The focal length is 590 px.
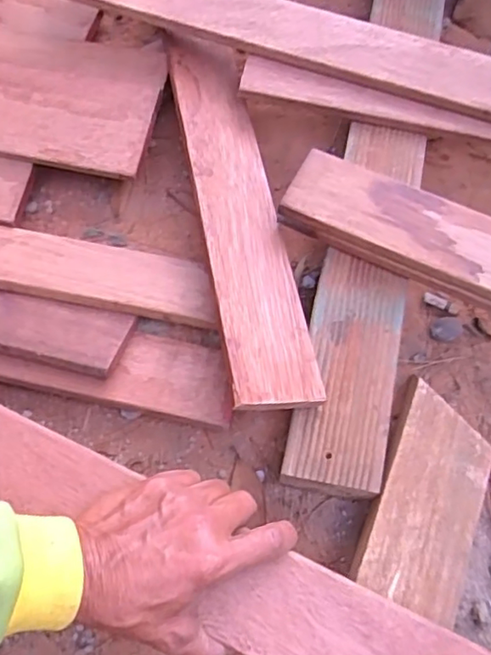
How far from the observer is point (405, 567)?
37.2 centimetres

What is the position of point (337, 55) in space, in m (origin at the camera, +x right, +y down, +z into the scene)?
(0.082, -0.240, 0.525)

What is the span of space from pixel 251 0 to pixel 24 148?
24.5 cm

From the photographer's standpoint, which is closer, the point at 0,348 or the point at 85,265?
the point at 0,348

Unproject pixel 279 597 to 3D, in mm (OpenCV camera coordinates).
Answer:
(20, 165, 351)

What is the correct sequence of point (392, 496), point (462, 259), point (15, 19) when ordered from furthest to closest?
point (15, 19) → point (462, 259) → point (392, 496)

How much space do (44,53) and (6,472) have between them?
405 mm

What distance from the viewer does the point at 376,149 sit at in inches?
20.19

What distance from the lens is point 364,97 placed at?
1.685 ft

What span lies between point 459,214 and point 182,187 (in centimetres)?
25.7

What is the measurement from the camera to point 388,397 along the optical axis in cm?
42.1

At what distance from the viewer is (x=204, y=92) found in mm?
546

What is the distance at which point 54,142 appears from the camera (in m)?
0.52

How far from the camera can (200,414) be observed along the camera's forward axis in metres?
0.43

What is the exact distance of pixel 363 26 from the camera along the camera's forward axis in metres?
0.53

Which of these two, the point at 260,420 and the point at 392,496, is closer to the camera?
the point at 392,496

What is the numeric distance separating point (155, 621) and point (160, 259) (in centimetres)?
28.7

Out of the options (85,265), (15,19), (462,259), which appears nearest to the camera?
(462,259)

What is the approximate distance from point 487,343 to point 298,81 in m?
0.28

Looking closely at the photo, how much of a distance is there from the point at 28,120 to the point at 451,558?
487 millimetres

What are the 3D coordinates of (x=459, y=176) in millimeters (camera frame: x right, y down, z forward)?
(207, -146, 563)

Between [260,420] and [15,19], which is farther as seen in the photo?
[15,19]

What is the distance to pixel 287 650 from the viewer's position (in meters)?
0.34
